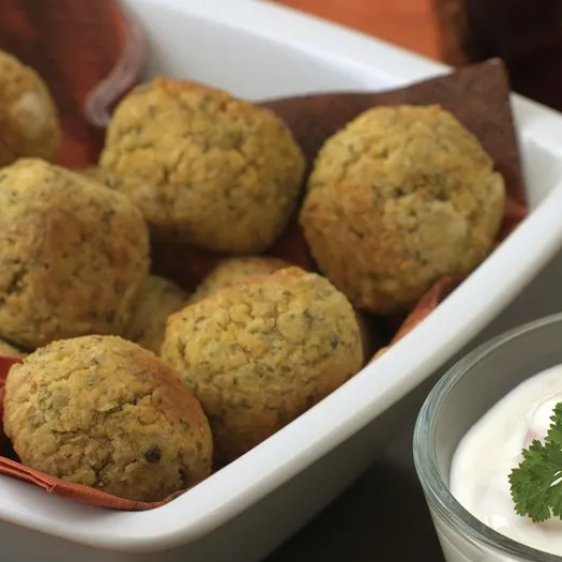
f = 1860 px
Question: What's the camera depth reading for the falafel ball at pixel (106,418)?
Answer: 34.9cm

Question: Next: overall length of the falafel ball at pixel (106,418).
Answer: 4.1cm

